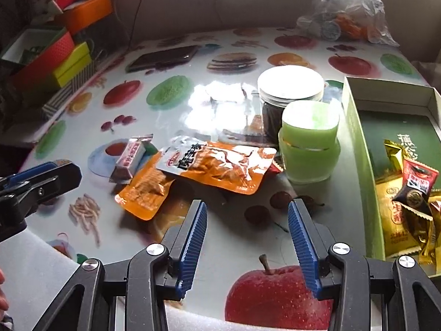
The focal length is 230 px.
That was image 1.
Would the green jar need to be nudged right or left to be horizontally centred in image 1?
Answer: left
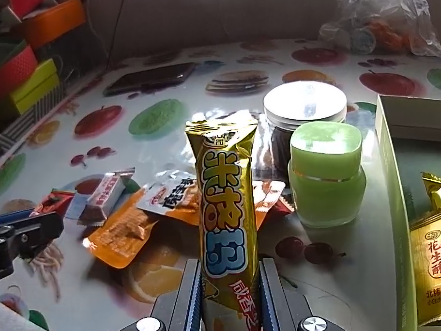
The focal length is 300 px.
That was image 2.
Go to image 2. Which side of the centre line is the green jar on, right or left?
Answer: right
